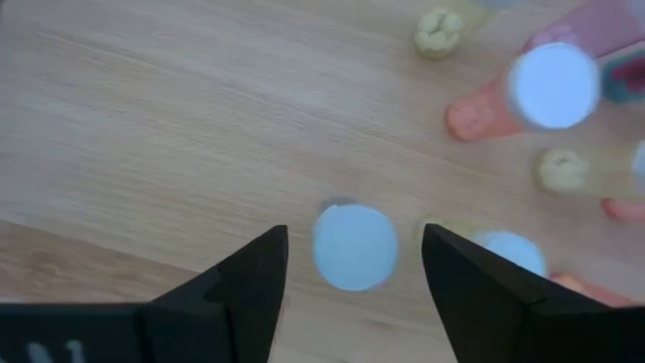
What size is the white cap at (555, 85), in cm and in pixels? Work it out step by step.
True size ≈ 2.7 cm
Edge pixels: (507, 85), (599, 85)
Size in the image = 599 - 507 = 92 px
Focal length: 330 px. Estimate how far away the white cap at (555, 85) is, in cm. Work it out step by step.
Depth = focal length × true size / size in the image = 330 × 2.7 / 92 = 9.7 cm
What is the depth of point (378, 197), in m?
0.163
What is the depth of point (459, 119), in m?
0.150
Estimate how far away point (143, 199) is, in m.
0.163
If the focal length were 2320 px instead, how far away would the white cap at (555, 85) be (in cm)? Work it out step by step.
Depth = focal length × true size / size in the image = 2320 × 2.7 / 92 = 68.1 cm
